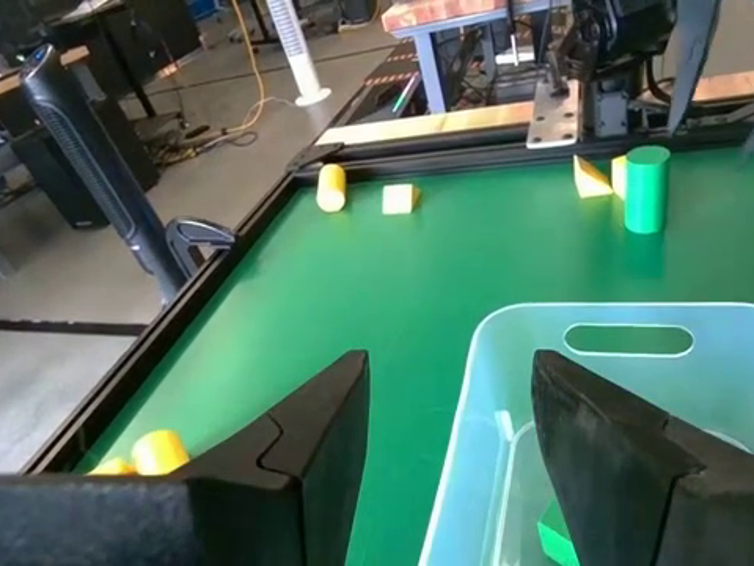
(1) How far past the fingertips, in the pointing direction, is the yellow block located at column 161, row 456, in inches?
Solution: About 5.9 in.
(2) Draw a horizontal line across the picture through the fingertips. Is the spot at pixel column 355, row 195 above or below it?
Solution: Above.
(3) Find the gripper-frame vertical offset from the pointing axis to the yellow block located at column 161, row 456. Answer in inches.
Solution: Down by 5.6 in.
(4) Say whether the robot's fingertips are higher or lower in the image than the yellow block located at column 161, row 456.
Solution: Higher.
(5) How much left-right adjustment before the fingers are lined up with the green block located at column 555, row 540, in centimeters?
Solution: Right by 5.1 cm.
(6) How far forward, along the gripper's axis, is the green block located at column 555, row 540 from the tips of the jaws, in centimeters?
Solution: About 6.9 cm.
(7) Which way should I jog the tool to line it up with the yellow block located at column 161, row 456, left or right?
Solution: Left.
